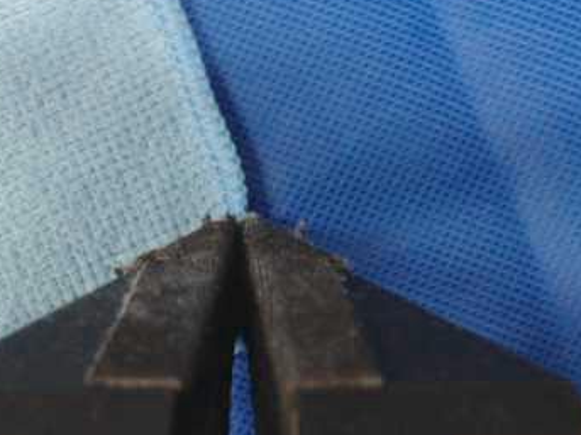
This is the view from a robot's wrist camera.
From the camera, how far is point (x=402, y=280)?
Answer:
About 0.165 m
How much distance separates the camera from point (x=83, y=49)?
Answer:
About 0.158 m
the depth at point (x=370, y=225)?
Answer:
About 0.162 m
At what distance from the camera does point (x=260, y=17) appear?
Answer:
About 0.163 m
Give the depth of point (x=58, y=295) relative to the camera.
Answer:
About 0.164 m
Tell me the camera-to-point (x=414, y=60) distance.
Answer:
About 0.164 m
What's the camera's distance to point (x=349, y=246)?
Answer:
About 0.165 m
